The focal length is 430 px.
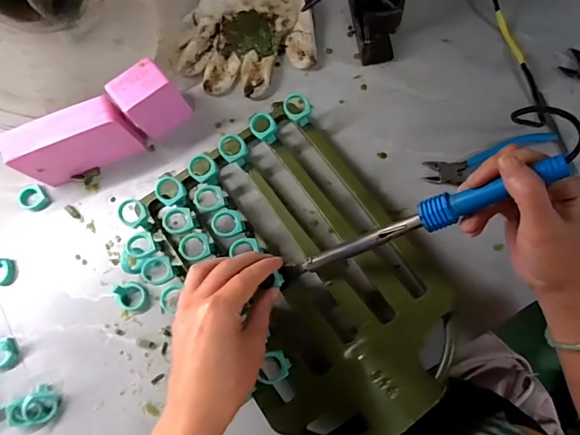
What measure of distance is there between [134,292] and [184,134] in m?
0.179

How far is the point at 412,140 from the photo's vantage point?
0.466m

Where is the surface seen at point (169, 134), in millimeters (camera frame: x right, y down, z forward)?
(-128, -91, 511)

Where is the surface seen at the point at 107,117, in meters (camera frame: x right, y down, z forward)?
(-0.169, -0.095, 0.450)

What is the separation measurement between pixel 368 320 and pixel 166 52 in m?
0.347

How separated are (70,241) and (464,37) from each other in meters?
0.497

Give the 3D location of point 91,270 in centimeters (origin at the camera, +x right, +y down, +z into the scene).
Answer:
(-19.9, 5.6, 48.4)

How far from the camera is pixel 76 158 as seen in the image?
0.480 metres

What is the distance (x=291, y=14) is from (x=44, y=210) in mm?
351

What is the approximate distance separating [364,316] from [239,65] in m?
0.317

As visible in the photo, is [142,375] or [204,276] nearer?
[204,276]

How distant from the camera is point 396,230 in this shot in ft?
1.134

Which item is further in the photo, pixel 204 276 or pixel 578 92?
pixel 578 92

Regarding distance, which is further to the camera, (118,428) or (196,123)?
(196,123)

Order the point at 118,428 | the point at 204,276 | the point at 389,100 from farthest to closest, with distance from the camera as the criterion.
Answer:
the point at 389,100 > the point at 118,428 > the point at 204,276

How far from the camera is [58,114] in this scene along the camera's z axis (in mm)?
459

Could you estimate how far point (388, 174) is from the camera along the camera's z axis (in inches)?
18.23

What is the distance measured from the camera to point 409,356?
0.367 meters

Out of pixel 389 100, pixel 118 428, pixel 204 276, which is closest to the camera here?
pixel 204 276

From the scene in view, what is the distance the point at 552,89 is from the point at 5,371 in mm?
650

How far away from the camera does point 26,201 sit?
1.671 ft

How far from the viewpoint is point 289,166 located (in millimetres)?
463

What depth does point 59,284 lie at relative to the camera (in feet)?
1.597
